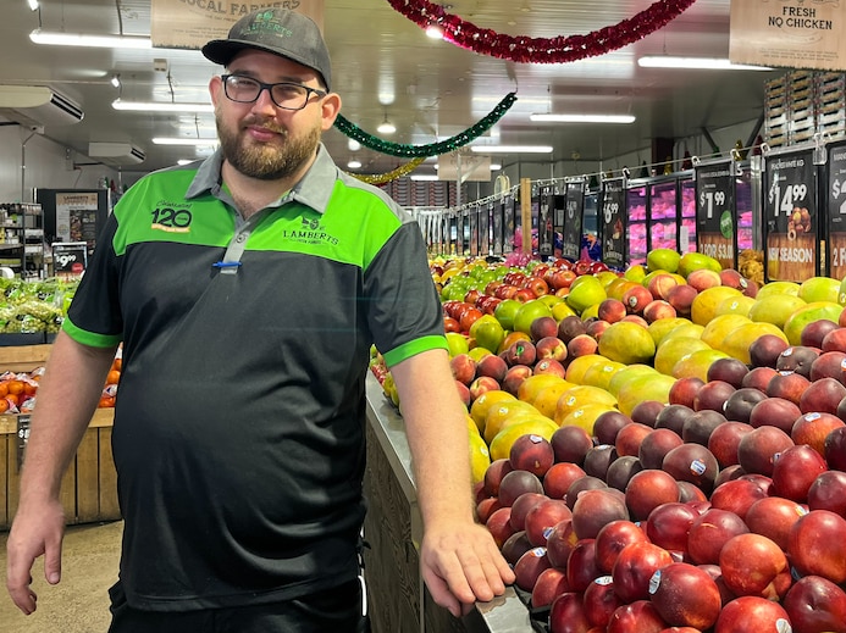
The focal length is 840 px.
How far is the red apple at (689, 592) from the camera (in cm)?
116.4
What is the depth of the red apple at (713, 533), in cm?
128.7
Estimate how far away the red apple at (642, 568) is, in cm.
124.8
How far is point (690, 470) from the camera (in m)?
1.594
